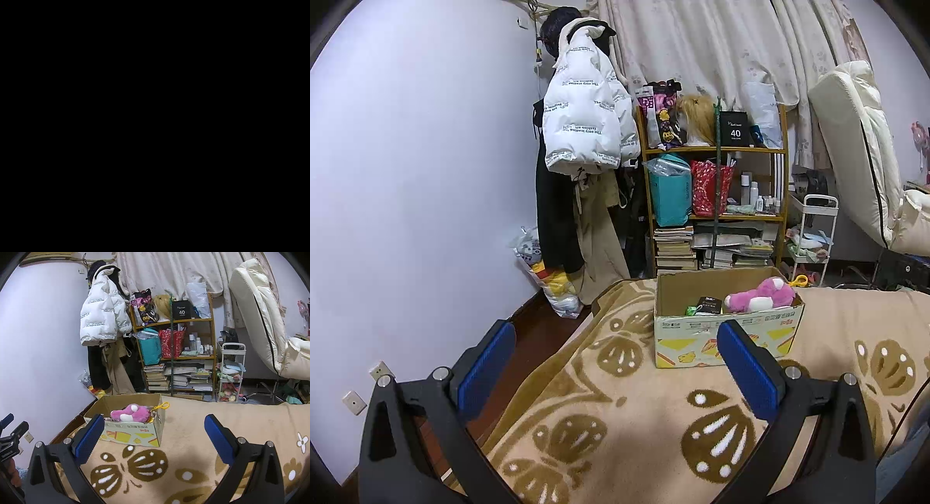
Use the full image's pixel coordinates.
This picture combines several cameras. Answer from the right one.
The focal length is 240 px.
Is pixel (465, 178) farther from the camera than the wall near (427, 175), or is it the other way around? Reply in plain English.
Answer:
Pixel (465, 178) lies farther out.
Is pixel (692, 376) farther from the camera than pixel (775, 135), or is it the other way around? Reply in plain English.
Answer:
Pixel (775, 135) lies farther out.
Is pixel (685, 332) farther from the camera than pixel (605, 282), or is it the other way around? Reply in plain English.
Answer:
Pixel (605, 282) lies farther out.
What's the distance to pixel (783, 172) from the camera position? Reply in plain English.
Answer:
That's 89.5 cm.
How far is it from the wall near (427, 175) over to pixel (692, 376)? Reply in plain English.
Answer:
Looks like 102.5 cm.
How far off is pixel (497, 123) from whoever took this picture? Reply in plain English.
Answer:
I'd estimate 92.2 cm.
